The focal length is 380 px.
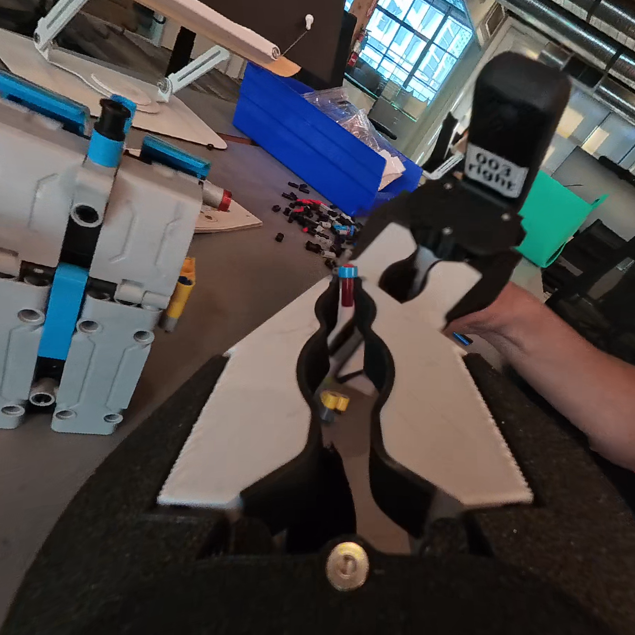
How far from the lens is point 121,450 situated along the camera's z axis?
0.075m

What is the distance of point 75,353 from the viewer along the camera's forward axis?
14.3 cm

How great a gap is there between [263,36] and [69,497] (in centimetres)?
49.4

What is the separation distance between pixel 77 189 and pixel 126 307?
0.132 ft

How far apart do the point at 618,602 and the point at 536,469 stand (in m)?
0.020

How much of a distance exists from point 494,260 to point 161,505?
21.4 cm

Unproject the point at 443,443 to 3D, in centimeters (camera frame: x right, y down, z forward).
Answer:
(2.4, 2.4, 7.1)

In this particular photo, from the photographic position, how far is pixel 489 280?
21.3 cm

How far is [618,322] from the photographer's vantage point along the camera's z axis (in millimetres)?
1221

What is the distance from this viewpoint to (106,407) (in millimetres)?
164

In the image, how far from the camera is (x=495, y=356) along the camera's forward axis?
1.535ft

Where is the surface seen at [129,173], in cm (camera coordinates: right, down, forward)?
(-5.4, -4.2, 11.8)

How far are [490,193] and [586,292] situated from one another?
4.579ft

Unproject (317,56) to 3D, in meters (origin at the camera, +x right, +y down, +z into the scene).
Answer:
(0.005, -0.356, 0.526)

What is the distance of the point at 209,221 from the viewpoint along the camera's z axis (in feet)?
1.166

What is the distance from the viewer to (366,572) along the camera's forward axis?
0.051 m

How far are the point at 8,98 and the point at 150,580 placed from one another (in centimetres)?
13.3

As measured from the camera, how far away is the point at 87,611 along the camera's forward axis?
0.054 metres
